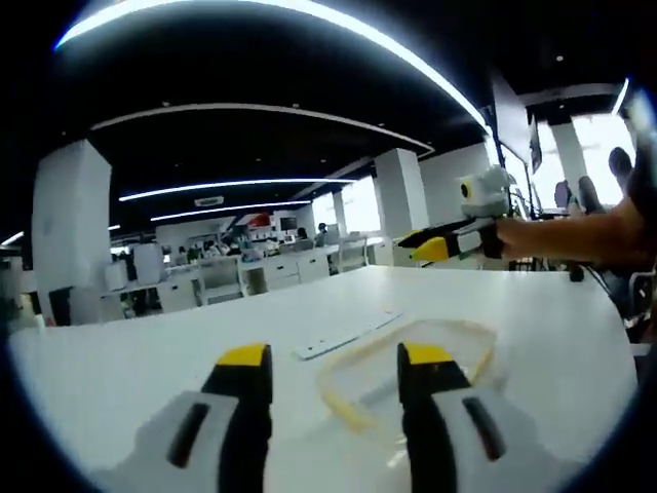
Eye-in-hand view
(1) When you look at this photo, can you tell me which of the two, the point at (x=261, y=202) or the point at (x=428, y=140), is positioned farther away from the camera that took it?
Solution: The point at (x=261, y=202)
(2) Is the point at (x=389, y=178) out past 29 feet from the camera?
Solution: No
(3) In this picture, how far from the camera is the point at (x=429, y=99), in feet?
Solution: 8.4 feet
